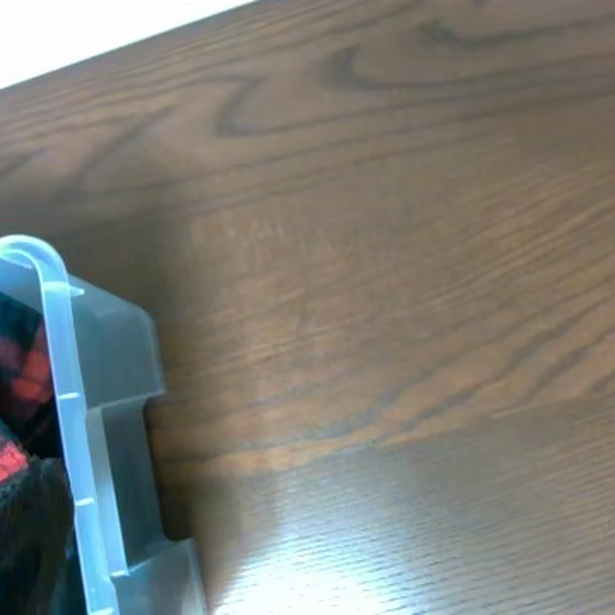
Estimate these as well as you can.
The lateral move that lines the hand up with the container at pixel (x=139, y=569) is 0.109 m left.
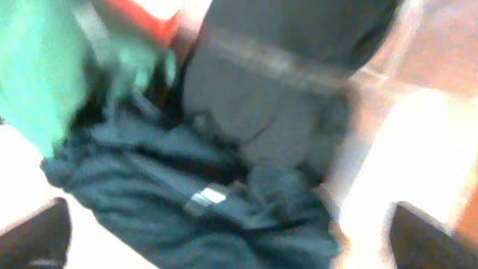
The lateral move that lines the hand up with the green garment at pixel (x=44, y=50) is 0.126 m left.
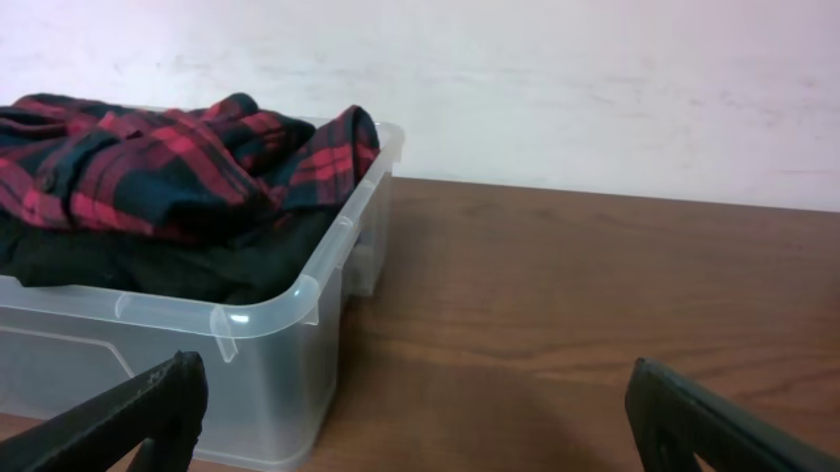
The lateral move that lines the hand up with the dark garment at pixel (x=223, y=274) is 0.096 m left.
